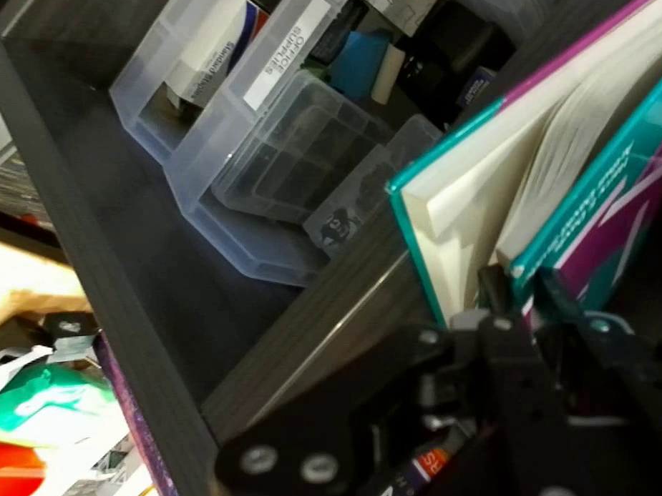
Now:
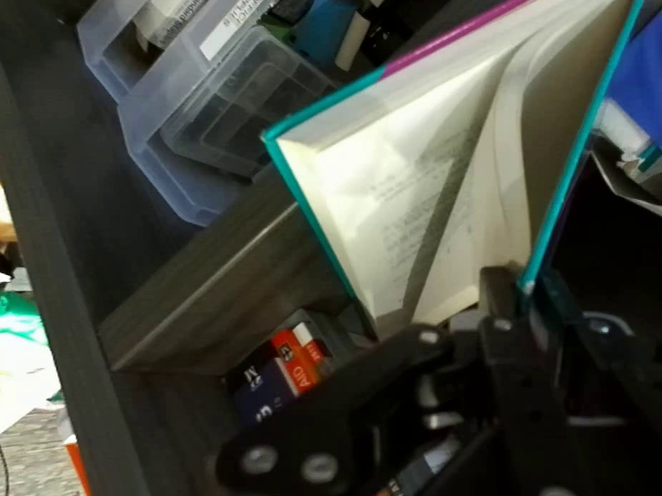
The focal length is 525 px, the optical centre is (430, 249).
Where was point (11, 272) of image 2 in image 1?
[53, 344]
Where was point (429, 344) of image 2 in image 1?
on the gripper
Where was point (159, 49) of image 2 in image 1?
[193, 104]
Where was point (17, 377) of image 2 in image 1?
[64, 449]
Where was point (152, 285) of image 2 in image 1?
[252, 356]
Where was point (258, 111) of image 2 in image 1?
[304, 156]
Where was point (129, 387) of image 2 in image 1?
hidden
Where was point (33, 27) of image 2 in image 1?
[71, 98]
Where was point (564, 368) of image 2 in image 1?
on the gripper
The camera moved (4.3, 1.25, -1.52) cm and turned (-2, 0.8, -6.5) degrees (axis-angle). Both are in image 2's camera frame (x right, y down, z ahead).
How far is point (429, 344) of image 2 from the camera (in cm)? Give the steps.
In image 1: it moves with the camera, so can't triangulate
Depth by eye ≈ 11.7 cm
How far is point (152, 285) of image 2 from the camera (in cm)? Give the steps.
In image 1: (252, 356)
Lens distortion: small
Corrected for the turn = (252, 356) rotated by (2, -0.8, 6.5) degrees = (235, 316)
Disparity in x = 235 - 152 = 83 px
Pixels from centre = 235 - 430 = -195 px
Depth = (focal length * move right - pixels from centre * move ahead) / disparity = (525 * 4.3 - (-195) * (-1.52)) / 83 = (2257.5 - 296.4) / 83 = 1961.1 / 83 = 23.6 cm
